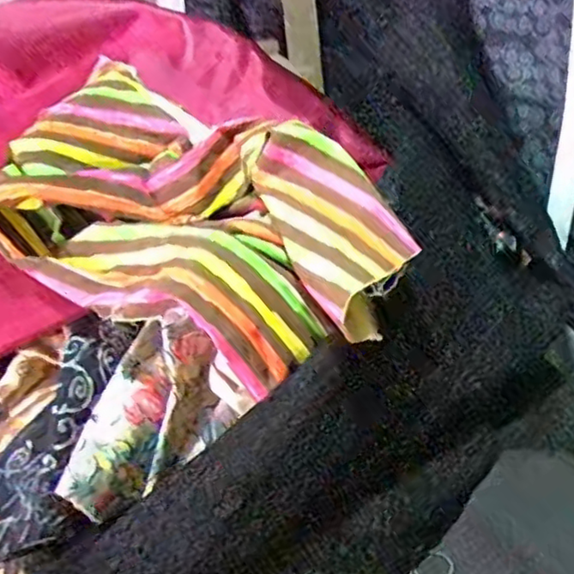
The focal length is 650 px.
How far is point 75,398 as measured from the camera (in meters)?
0.554

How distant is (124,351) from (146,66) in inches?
13.57

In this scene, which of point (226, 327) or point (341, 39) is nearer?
point (226, 327)

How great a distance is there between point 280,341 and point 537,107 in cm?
42.8

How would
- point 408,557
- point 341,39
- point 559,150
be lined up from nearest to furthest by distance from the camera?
point 408,557 → point 559,150 → point 341,39

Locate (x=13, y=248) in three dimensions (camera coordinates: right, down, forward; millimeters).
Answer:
(-231, -31, 587)

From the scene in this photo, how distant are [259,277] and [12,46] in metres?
0.408

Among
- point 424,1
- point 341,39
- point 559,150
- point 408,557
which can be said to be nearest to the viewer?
point 408,557

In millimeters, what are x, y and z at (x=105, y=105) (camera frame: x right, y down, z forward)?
(-159, -158, 614)

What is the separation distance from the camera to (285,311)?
0.513 meters

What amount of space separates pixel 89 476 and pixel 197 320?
0.488 ft

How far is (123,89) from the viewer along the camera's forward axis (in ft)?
2.092

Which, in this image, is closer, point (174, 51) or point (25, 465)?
point (25, 465)

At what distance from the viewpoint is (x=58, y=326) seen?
1.957 feet

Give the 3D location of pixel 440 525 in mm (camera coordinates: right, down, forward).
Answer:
(138, 215, 562)

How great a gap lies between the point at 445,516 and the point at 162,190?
0.383 metres

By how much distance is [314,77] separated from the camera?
1.172 metres

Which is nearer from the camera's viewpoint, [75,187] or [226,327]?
[226,327]

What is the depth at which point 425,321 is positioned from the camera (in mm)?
550

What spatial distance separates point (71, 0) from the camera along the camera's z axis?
73.6cm

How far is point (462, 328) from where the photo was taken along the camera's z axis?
578 millimetres

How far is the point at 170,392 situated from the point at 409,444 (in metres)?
0.210

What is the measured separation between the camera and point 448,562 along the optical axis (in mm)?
550
